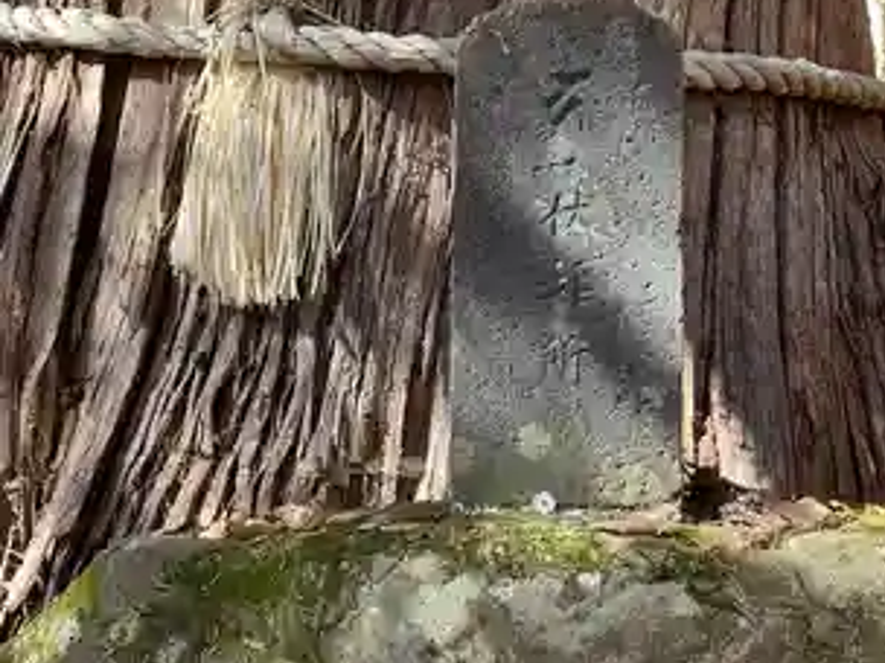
What depth would a depth sensor at the camera report for the shrine stone marker base near (569, 260)? Tell me briefly. Answer: The camera sees the shrine stone marker base near (569, 260) at a depth of 2.58 metres.
What depth would a depth sensor at the camera report for the hanging straw tassel near (260, 146)? Tell me briefly. Answer: The camera sees the hanging straw tassel near (260, 146) at a depth of 2.80 metres.
What depth would a depth sensor at the camera report for the spot at (112, 466)? Tell me briefly. Answer: The camera sees the spot at (112, 466) at a depth of 2.80 metres.
What depth would a depth sensor at the camera report for the spot at (135, 559)? Tell me briefly. Answer: The camera sees the spot at (135, 559) at a depth of 2.48 metres.
What depth would a depth sensor at the camera report for the spot at (307, 268)? Tell me briefly. Answer: The camera sees the spot at (307, 268) at a depth of 2.83 metres.
What depth would a depth sensor at the camera report for the spot at (356, 303)? Tell me briefly. Answer: The camera sees the spot at (356, 303) at a depth of 2.85 metres.
